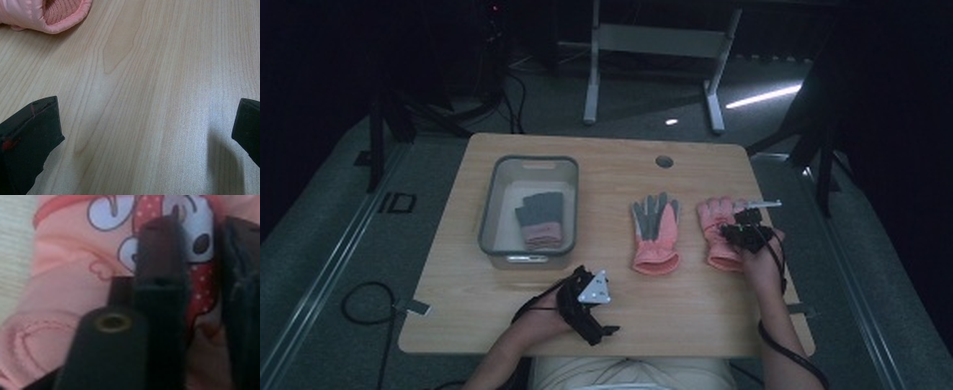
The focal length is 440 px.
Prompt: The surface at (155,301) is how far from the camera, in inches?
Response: 3.0 inches

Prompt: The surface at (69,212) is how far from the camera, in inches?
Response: 4.4 inches

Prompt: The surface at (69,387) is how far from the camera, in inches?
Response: 2.3 inches

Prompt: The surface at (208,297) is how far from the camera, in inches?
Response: 3.8 inches

